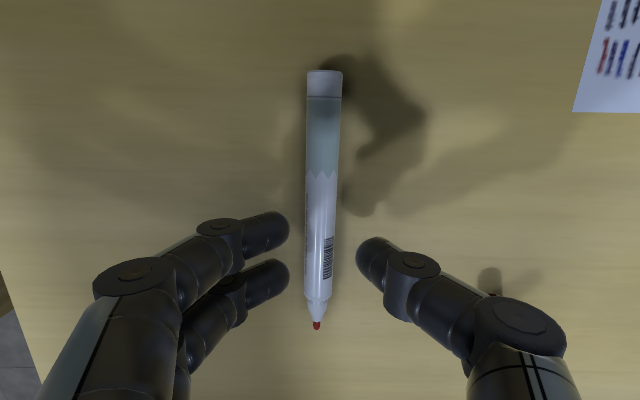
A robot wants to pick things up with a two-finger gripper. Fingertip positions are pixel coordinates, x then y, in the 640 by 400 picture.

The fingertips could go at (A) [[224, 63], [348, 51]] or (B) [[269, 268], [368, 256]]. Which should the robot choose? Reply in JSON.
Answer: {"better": "B", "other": "slips"}

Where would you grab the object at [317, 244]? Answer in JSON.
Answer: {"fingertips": [[282, 214], [355, 216]]}

